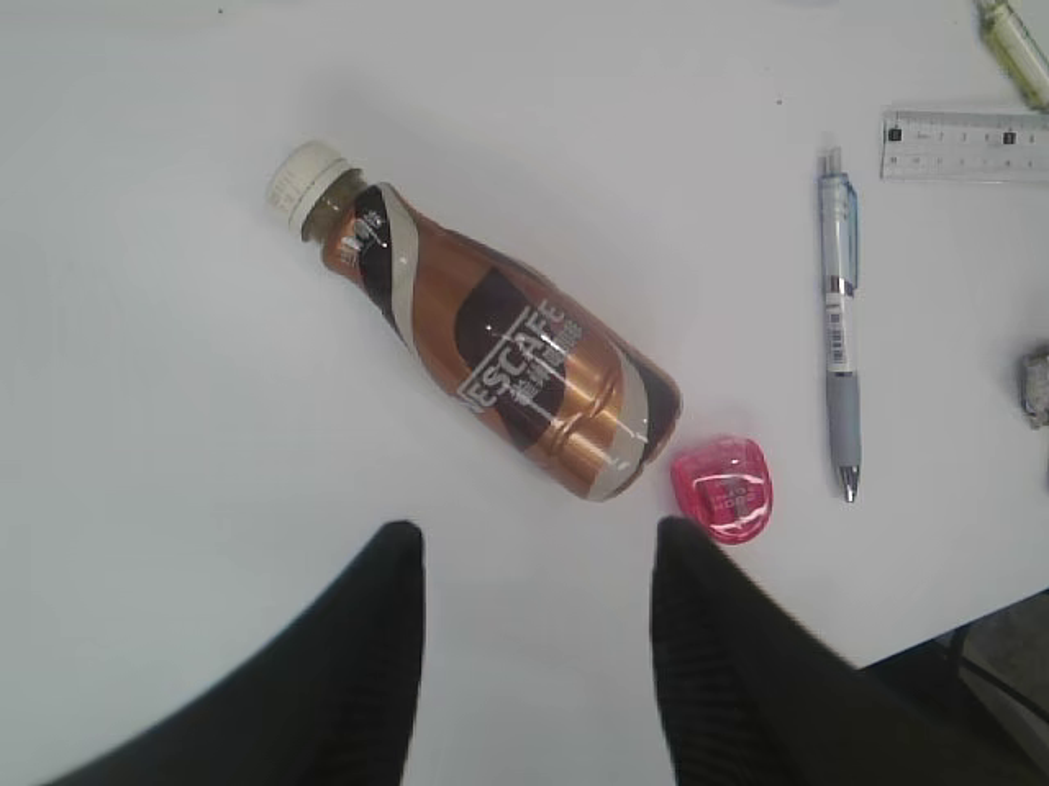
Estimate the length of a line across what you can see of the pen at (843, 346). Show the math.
Actual span ≈ 15.0 cm
Edges: (836, 148), (849, 501)
Span in the image = √((849 − 836)² + (501 − 148)²) = 353 px
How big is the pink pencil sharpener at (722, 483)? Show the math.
Actual span ≈ 4.1 cm
Edges: (709, 445), (742, 542)
Span in the image = √((742 − 709)² + (542 − 445)²) = 102 px
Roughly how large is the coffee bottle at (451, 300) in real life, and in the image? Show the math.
Actual span ≈ 16.4 cm
Edges: (282, 166), (651, 459)
Span in the image = √((651 − 282)² + (459 − 166)²) = 471 px
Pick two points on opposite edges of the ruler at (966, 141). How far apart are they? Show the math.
Actual span ≈ 2.8 cm
Edges: (965, 180), (967, 113)
Span in the image = √((967 − 965)² + (180 − 113)²) = 67 px
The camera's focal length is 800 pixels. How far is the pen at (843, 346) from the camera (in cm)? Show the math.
Depth = focal length × actual span ÷ span in the image = 800 × 15.0 ÷ 353 = 34.0 cm
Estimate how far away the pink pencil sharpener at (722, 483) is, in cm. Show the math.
Depth = focal length × actual span ÷ span in the image = 800 × 4.1 ÷ 102 = 32.2 cm
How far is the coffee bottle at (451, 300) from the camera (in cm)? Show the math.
Depth = focal length × actual span ÷ span in the image = 800 × 16.4 ÷ 471 = 27.9 cm
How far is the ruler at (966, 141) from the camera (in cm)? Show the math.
Depth = focal length × actual span ÷ span in the image = 800 × 2.8 ÷ 67 = 33.4 cm
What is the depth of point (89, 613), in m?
0.315
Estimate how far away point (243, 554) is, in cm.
32.1
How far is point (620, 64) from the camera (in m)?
0.334
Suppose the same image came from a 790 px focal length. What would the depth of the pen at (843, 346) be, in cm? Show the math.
Depth = focal length × actual span ÷ span in the image = 790 × 15.0 ÷ 353 = 33.6 cm
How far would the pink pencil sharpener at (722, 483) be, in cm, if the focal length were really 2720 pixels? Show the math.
Depth = focal length × actual span ÷ span in the image = 2720 × 4.1 ÷ 102 = 109.3 cm
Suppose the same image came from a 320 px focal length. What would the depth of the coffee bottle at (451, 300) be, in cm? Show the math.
Depth = focal length × actual span ÷ span in the image = 320 × 16.4 ÷ 471 = 11.1 cm
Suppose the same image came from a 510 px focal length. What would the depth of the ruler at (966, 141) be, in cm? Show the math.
Depth = focal length × actual span ÷ span in the image = 510 × 2.8 ÷ 67 = 21.3 cm
